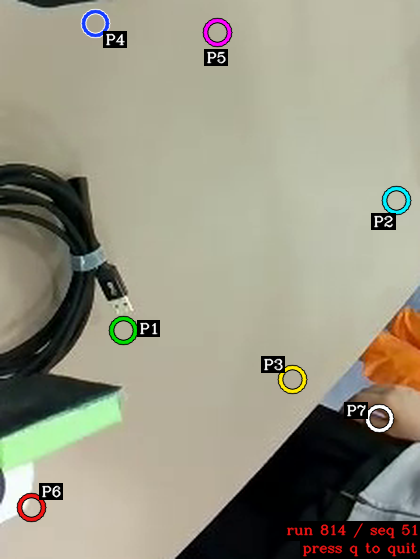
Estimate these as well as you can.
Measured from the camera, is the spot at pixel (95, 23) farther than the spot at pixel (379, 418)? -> No
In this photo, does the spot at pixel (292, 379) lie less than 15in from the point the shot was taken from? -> No
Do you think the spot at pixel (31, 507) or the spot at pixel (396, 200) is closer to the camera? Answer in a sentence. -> The spot at pixel (31, 507) is closer.
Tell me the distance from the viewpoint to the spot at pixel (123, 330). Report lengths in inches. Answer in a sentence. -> The camera is 18.9in from the spot at pixel (123, 330).
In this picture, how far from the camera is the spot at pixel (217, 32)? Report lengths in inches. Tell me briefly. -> Somewhere near 19.2in.
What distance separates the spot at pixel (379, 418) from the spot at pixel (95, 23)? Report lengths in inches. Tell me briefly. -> approx 25.9in
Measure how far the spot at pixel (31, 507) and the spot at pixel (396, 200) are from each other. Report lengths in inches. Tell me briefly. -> 20.7in
